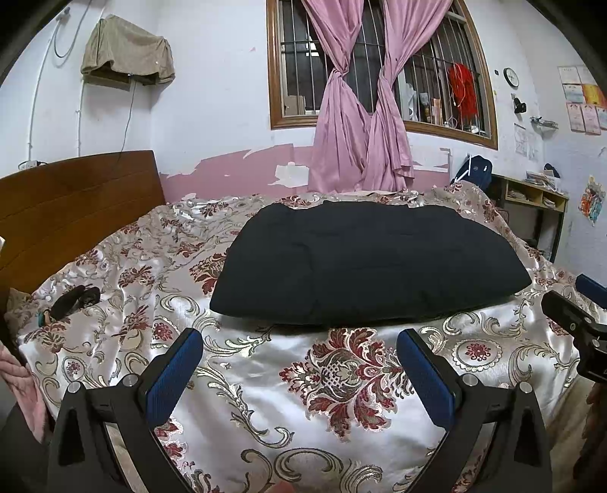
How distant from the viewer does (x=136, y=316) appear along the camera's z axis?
15.43 inches

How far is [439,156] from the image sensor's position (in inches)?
51.63

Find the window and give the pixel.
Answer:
[379, 65]

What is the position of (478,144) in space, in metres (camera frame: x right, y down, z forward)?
(1.377, -0.921, 1.222)

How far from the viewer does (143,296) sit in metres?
0.498

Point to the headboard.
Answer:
[72, 205]

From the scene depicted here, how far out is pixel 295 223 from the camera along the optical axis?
39.7 centimetres

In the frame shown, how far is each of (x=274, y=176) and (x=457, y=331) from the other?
4.602 feet

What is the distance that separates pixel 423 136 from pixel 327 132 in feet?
2.227

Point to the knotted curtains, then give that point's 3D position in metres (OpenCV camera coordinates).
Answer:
(360,125), at (0.384, -0.872, 1.250)

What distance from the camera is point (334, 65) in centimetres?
113.7

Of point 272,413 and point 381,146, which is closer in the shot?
point 272,413

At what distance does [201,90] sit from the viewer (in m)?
1.173

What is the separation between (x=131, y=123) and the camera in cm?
105.0

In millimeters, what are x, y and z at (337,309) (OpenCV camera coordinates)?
(49, 58, 298)

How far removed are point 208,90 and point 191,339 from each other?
173.4 centimetres

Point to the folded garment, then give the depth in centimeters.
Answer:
(364, 262), 30.7 centimeters

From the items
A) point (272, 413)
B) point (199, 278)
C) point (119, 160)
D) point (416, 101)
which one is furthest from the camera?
point (416, 101)

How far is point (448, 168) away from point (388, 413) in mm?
1727

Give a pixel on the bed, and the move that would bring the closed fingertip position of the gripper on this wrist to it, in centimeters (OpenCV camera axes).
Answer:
[311, 398], offset (1.4, 12.7, 11.8)

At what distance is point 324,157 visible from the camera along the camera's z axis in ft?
4.430

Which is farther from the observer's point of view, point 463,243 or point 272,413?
point 463,243
